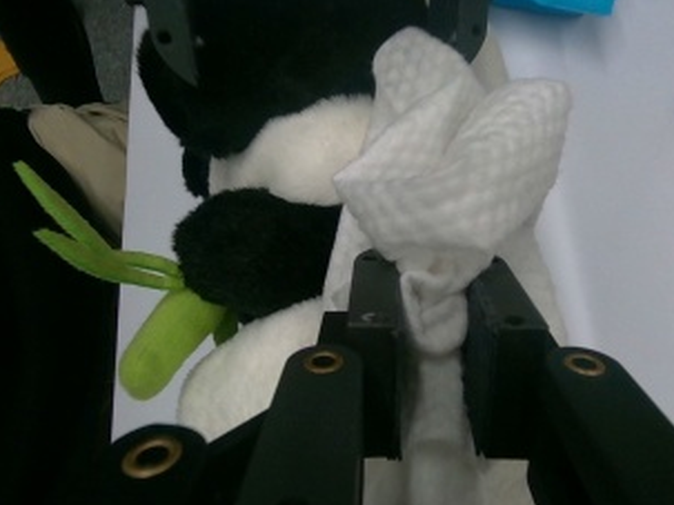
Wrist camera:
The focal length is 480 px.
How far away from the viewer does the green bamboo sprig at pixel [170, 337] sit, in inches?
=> Close to 5.0 in.
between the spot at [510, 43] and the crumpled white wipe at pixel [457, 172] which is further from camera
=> Farther: the spot at [510, 43]
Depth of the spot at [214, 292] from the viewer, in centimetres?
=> That's 13.1 cm.
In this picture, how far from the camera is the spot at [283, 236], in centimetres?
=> I'd say 13.1 cm.
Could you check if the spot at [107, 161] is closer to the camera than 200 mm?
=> no
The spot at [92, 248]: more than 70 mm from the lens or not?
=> yes
